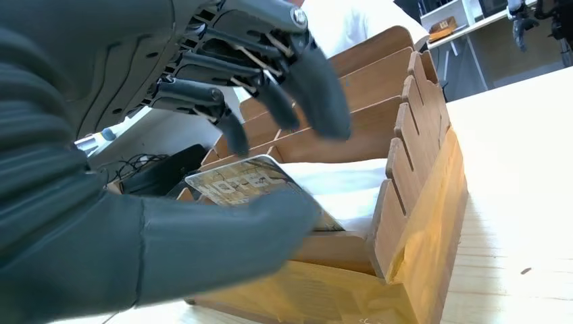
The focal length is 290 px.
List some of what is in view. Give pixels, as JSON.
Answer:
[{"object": "patterned room key card", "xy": [237, 182]}, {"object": "box", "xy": [413, 202]}]

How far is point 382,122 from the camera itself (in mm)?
160

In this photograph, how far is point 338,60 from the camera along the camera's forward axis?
0.736 feet

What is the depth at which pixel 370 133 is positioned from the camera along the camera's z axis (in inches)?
6.58

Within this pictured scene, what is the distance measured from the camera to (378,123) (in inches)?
6.37
